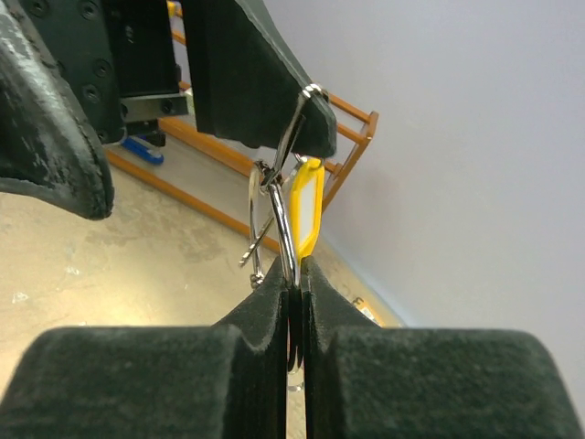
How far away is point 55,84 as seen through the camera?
69 millimetres

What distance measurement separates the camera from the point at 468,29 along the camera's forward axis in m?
0.545

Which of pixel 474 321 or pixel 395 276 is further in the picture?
pixel 395 276

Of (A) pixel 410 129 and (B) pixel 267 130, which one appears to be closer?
(B) pixel 267 130

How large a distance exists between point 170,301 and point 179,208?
201 millimetres

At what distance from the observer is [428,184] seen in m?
0.648

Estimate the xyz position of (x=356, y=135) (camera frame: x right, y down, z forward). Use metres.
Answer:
(0.083, -0.128, 0.519)

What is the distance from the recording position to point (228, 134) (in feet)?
0.462

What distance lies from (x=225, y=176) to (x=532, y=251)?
60.4cm

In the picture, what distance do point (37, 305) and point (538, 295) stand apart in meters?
0.737

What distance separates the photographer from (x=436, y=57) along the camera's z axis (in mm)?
585

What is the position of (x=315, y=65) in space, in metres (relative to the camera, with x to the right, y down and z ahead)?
(0.035, -0.326, 0.735)

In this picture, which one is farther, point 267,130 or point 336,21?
point 336,21

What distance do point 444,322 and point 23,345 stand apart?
671mm

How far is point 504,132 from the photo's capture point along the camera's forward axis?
1.803 feet

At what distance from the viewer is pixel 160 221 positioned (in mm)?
639

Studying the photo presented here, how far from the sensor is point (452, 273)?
66.1cm
